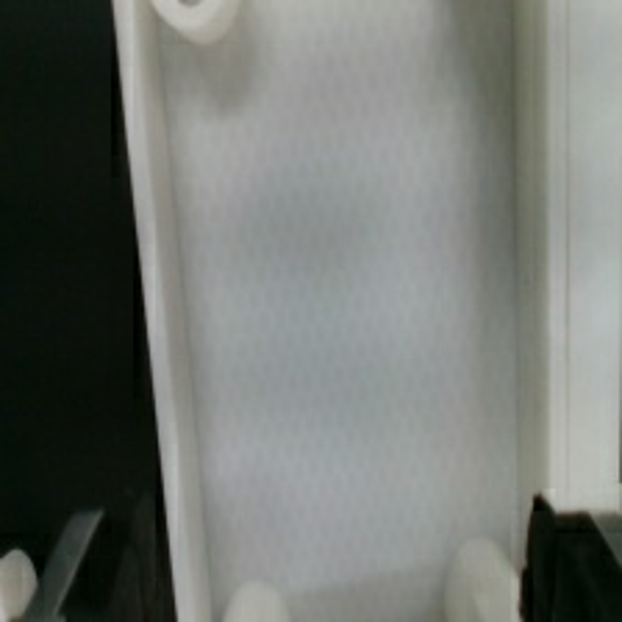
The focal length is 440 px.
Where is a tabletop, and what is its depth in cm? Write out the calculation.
Position in the image: (334, 279)
Endpoints: (189, 313), (514, 307)
Apparent size = sqrt((514 - 189)^2 + (313 - 307)^2) = 325 px
Physical size: about 13.7 cm
Distance from the camera = focal length * physical size / apparent size = 440 * 13.7 / 325 = 18.5 cm
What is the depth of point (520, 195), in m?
0.176
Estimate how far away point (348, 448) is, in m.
0.192
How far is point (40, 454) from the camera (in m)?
0.191
